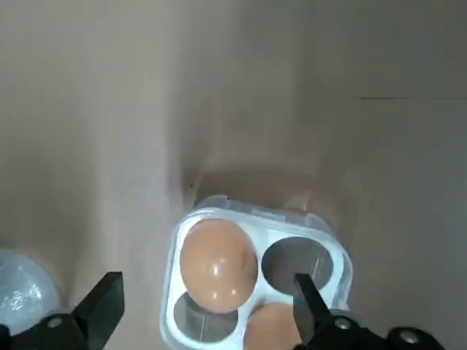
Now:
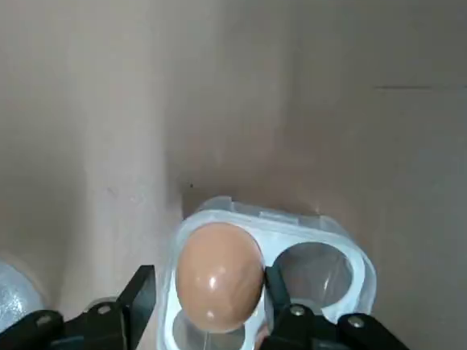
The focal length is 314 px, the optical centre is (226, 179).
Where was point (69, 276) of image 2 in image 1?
[81, 267]
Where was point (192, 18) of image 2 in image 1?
[190, 34]
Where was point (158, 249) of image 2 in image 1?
[162, 241]
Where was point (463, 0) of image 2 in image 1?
[434, 18]
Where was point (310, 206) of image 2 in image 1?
[298, 203]
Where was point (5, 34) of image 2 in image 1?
[19, 49]
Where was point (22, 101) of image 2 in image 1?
[36, 110]
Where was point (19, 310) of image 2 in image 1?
[39, 297]
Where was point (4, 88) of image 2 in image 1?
[19, 98]
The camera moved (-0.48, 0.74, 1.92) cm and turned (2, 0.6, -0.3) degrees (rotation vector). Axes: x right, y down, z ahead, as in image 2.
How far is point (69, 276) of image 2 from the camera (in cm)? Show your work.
Same point in image 1: (81, 267)
Lens distortion: small
Without the rotation = (81, 267) rotated by (-2, -0.6, 0.3) degrees = (75, 279)
Parallax in x = 75 - 69 = 6 px, too small to triangulate
Depth by eye: about 21.2 cm
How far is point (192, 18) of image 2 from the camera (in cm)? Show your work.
Same point in image 1: (190, 34)
Lens distortion: small
Without the rotation = (190, 34) rotated by (-2, -0.6, 0.3) degrees = (188, 47)
Parallax in y = 47 - 18 = 29 px
Pixels from centre = 47 - 179 = -132 px
Depth = (focal length * move down - pixels from centre * move ahead) / parallax = (314 * 0.74 - (-132) * 1.92) / 29 = (232.36 - (-253.44)) / 29 = 485.8 / 29 = 16.8 cm
